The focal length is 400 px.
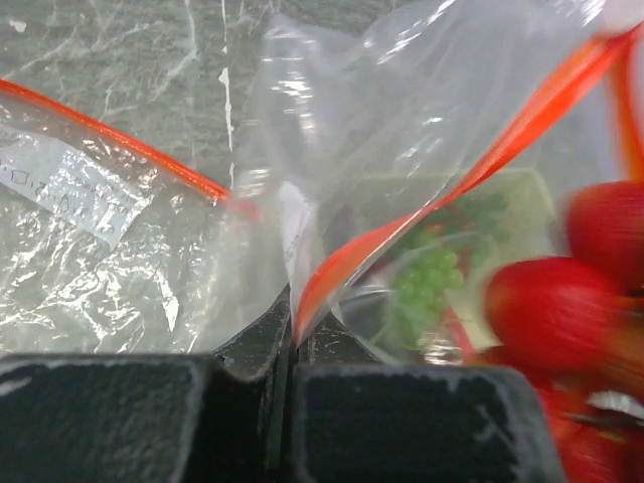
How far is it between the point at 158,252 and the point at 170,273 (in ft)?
0.067

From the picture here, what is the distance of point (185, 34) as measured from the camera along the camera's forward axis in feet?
1.327

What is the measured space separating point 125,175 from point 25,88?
0.107 m

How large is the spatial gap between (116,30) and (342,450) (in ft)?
1.489

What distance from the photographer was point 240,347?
0.086 m

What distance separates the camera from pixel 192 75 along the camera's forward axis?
1.289ft

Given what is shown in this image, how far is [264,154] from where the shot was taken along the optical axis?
0.393 meters

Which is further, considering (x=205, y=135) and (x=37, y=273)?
(x=205, y=135)

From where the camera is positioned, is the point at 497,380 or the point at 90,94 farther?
the point at 90,94

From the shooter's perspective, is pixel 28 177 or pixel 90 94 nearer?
pixel 28 177

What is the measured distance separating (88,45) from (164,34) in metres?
0.073

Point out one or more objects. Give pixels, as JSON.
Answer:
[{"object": "zipper", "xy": [512, 139]}]

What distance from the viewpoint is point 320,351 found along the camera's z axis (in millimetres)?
84

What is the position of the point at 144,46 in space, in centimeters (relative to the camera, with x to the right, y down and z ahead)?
(-17.3, -19.3, 38.1)

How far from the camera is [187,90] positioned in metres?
0.385

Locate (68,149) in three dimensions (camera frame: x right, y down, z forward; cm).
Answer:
(-20.7, -7.8, 32.1)

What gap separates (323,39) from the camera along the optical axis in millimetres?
472

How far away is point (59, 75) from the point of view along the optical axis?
1.113 feet
